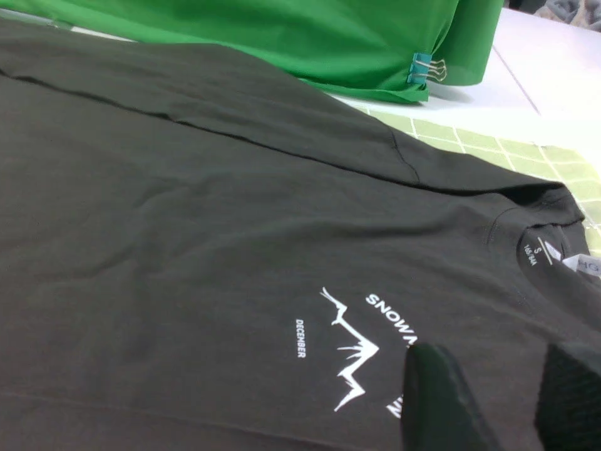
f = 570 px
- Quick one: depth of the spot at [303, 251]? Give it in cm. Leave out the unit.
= 37.7
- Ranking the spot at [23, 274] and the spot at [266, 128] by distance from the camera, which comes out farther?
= spot at [266, 128]
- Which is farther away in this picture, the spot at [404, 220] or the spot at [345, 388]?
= spot at [404, 220]
